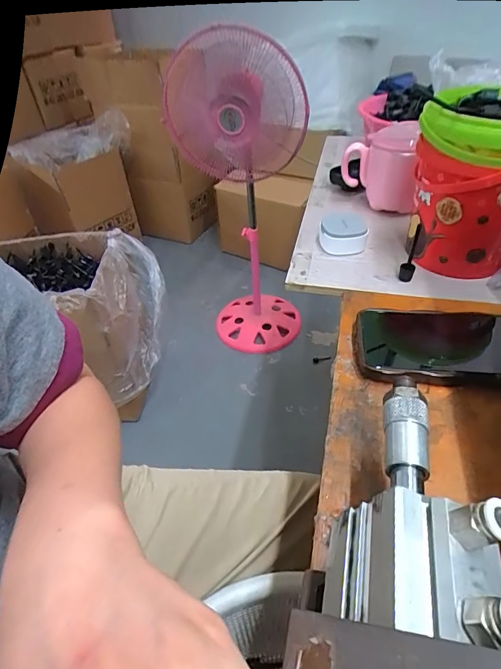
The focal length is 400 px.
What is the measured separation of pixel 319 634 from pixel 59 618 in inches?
3.36

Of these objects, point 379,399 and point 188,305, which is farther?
point 188,305

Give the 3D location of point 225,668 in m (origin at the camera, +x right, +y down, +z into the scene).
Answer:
(-0.008, 0.107, 0.127)

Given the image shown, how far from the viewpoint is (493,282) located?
409mm

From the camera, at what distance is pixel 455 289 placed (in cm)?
41.4

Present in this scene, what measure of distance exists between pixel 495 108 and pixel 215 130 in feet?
2.509

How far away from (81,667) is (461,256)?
433 mm

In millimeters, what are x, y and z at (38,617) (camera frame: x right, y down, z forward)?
(-70, 94, 132)

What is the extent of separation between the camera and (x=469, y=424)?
29.1 centimetres

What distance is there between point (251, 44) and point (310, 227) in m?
0.568

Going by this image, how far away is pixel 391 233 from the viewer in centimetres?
48.8

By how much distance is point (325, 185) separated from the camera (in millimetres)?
604

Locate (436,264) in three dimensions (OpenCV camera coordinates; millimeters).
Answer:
(201, -76, 428)

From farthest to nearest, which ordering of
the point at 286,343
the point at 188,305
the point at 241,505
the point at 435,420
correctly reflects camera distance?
the point at 188,305, the point at 286,343, the point at 241,505, the point at 435,420

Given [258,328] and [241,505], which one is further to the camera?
[258,328]

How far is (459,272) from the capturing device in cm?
42.3

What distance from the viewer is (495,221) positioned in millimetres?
368

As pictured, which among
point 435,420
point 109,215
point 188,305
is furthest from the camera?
point 109,215

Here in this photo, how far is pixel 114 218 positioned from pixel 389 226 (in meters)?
1.563

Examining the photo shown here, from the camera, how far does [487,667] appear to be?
0.368ft

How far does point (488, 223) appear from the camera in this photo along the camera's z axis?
37.2 centimetres

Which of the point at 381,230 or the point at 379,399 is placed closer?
the point at 379,399

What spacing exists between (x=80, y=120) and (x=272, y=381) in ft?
6.328
